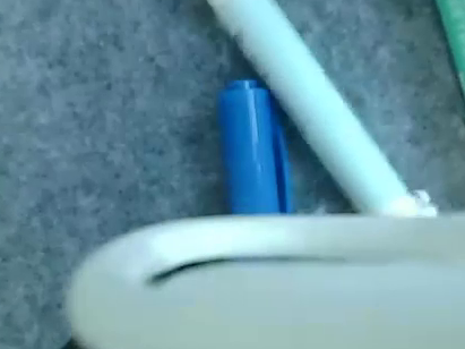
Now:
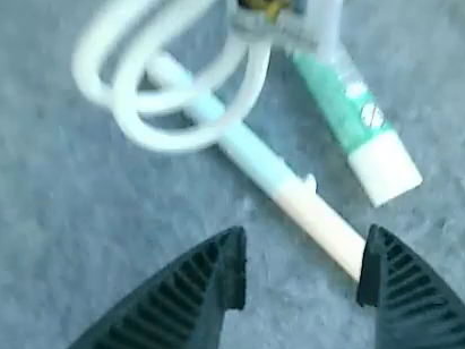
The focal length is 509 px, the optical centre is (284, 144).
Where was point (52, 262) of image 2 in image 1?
[10, 274]
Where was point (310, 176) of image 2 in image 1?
[424, 194]
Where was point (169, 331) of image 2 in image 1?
on the gripper
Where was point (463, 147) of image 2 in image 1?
out of view
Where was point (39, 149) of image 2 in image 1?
out of view
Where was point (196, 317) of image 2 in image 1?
on the gripper
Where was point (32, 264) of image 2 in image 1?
out of view
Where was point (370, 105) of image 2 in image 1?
out of view
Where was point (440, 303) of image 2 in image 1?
on the gripper
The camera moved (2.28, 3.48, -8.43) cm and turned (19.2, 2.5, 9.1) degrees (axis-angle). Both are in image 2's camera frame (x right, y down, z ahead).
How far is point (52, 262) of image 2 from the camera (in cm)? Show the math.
In image 1: (10, 274)
Lens distortion: small
Without the rotation = (10, 274) rotated by (-19.2, -2.5, -9.1) degrees = (-29, 545)
Parallax in y = 545 - 262 = 283 px
Pixels from centre = 545 - 144 = 401 px
Depth = (focal length × move down - pixels from centre × move ahead) / parallax = (509 × 3.48 - 401 × (-8.43)) / 283 = (1771.32 - (-3380.43)) / 283 = 5151.75 / 283 = 18.2 cm
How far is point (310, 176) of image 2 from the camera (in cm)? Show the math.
In image 1: (424, 194)
Lens distortion: small
Without the rotation = (424, 194) rotated by (-19.2, -2.5, -9.1) degrees = (432, 353)
Parallax in y = 353 - 176 = 177 px
Pixels from centre = 353 - 144 = 209 px
Depth = (focal length × move down - pixels from centre × move ahead) / parallax = (509 × 3.48 - 209 × (-8.43)) / 177 = (1771.32 - (-1761.87)) / 177 = 3533.19 / 177 = 20.0 cm
